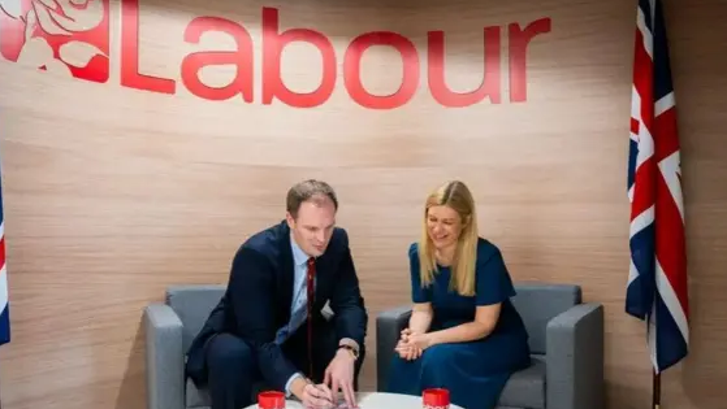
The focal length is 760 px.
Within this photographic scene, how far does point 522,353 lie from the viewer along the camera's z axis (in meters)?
2.99

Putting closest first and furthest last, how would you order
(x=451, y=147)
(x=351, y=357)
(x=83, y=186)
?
(x=351, y=357) → (x=83, y=186) → (x=451, y=147)

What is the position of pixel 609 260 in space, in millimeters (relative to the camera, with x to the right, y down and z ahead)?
(1141, 260, 3540)

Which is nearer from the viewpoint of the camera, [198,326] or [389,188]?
[198,326]

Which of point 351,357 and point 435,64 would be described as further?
point 435,64

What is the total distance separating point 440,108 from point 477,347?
145cm

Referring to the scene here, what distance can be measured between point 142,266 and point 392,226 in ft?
4.18

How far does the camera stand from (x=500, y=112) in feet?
12.4

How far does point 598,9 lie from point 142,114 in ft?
7.07

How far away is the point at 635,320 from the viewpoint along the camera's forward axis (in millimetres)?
3498

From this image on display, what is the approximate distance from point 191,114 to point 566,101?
1.77 m

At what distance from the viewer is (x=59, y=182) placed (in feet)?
10.2

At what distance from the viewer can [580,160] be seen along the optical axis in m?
3.60

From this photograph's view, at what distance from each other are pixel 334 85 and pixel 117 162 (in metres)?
1.18

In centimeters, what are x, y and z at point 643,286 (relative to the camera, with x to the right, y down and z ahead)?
(118, 35, 321)

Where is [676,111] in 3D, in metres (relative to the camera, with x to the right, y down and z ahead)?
(1.40, -0.42, 3.42)

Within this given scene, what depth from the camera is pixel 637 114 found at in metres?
3.26

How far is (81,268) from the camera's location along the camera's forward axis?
3.21m

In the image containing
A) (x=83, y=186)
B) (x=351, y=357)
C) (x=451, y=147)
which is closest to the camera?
(x=351, y=357)

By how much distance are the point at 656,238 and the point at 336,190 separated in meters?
1.56

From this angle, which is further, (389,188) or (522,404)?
(389,188)

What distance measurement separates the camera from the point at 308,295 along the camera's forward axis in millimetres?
2757

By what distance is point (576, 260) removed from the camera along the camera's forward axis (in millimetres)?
3610
